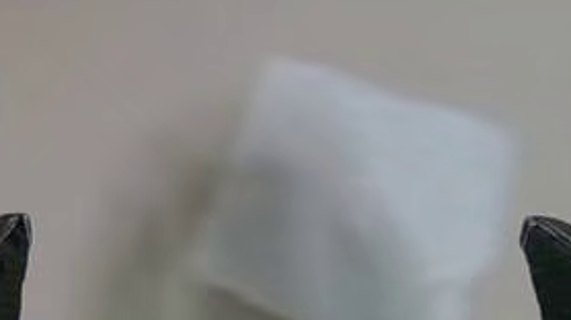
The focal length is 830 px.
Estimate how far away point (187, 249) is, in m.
0.307
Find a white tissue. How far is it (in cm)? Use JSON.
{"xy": [360, 212], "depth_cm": 30.4}
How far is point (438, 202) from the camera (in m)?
0.303
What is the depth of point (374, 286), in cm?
29.4
